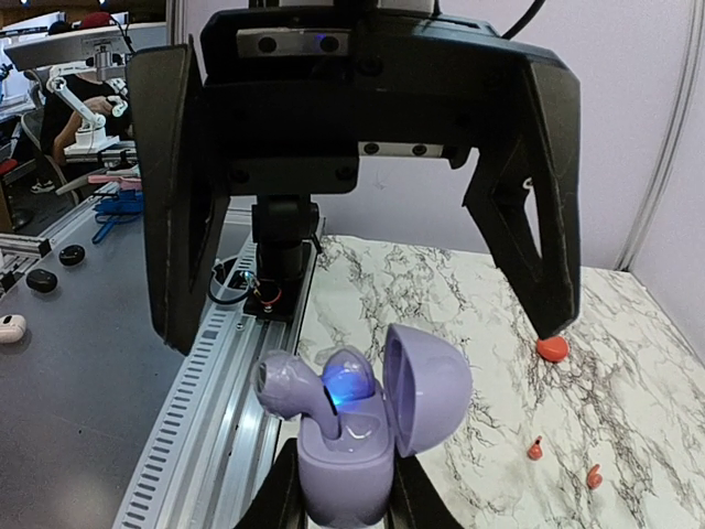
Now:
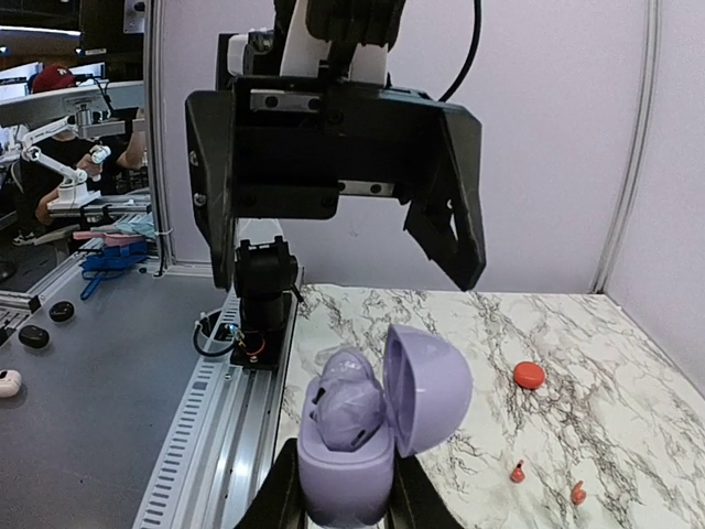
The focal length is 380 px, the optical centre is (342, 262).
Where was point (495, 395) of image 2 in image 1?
[516, 364]
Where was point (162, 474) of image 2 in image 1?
[164, 427]
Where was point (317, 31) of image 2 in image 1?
moved
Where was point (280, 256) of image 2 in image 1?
[300, 203]
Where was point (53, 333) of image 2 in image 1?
[61, 277]
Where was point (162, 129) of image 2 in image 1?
hidden
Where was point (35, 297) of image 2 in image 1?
[46, 240]
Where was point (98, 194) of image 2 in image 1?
[117, 139]
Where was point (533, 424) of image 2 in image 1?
[553, 399]
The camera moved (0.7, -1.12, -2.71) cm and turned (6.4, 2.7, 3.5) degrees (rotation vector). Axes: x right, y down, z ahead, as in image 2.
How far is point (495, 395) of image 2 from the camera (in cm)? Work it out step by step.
In image 1: (516, 364)
Lens distortion: too large to triangulate
Depth: about 47.3 cm
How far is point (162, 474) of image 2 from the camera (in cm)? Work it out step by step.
In image 1: (164, 427)
Lens distortion: too large to triangulate
Depth: about 32.8 cm
